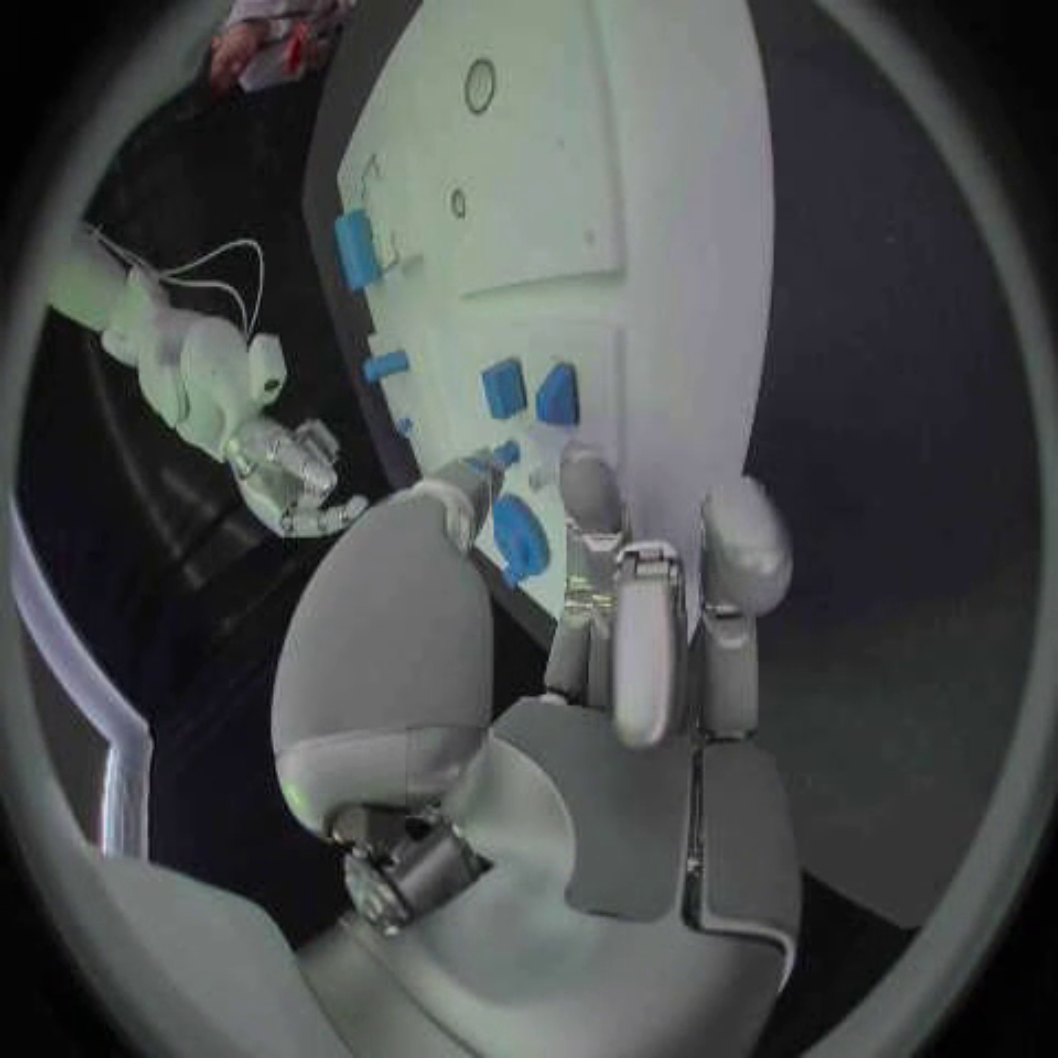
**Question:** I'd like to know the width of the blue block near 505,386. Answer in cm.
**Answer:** 2.0

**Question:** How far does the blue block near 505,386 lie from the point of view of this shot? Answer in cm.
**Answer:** 14.3

